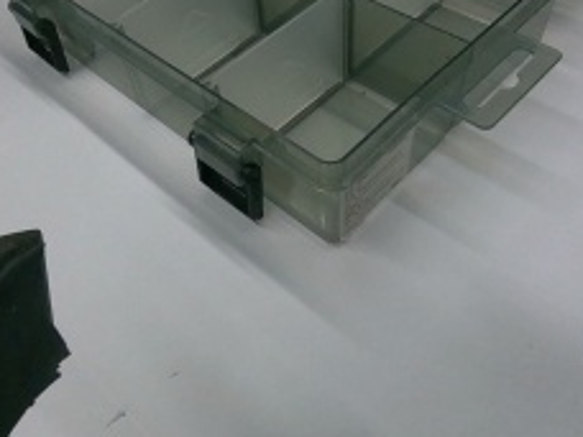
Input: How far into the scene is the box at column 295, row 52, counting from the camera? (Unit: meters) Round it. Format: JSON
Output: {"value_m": 0.18}
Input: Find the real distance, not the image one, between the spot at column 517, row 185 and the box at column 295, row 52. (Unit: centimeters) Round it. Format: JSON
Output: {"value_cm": 9}
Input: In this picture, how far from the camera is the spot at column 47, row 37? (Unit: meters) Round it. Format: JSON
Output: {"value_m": 0.22}
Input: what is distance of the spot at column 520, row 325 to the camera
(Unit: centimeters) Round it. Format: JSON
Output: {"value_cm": 16}
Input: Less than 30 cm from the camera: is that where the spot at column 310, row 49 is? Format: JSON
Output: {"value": true}
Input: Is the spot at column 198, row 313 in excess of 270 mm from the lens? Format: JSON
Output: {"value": false}
